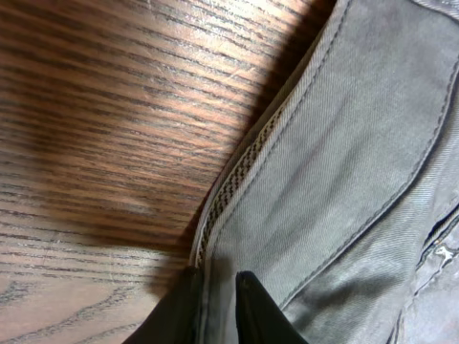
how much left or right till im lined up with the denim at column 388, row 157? right: 6.3 centimeters
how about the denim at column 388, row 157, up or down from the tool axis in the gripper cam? up
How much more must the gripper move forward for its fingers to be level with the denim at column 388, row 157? 3.4 centimeters
